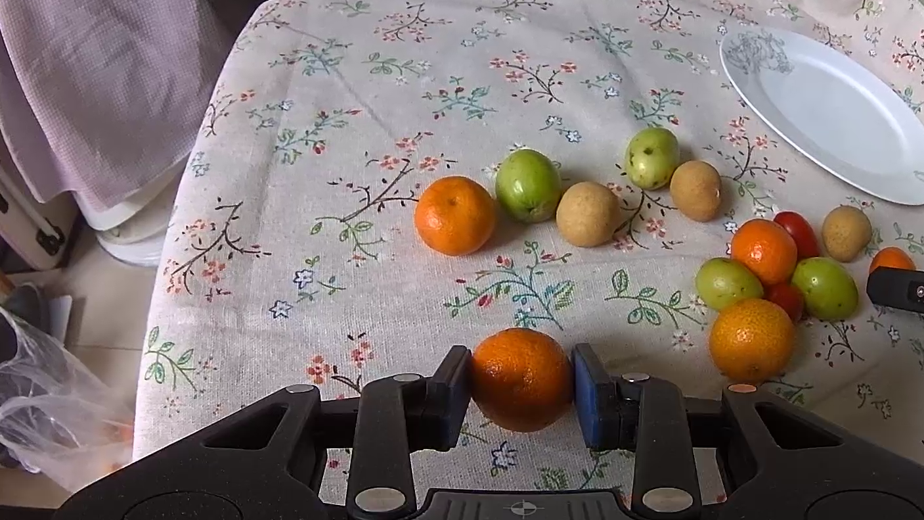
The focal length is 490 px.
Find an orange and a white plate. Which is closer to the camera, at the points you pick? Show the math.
Orange: at (518, 370), depth ≈ 13.2 cm
White plate: at (843, 118), depth ≈ 31.2 cm
Comparison: 13.2 < 31.2
Answer: orange
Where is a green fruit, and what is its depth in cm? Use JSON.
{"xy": [722, 281], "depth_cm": 19.2}
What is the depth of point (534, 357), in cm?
13.5
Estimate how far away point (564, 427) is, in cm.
16.7
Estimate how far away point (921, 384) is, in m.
0.18
